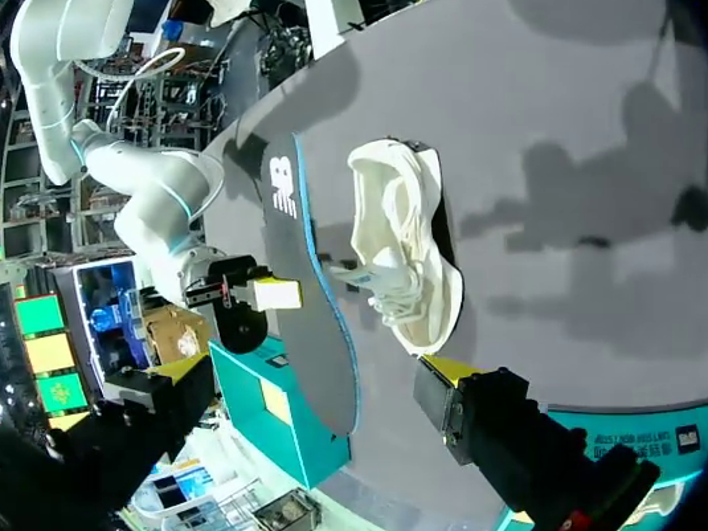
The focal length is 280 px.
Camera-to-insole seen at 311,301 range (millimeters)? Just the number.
213
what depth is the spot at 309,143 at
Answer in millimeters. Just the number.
501
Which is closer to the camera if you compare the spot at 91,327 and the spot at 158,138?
spot at 158,138
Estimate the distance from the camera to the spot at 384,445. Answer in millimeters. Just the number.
499
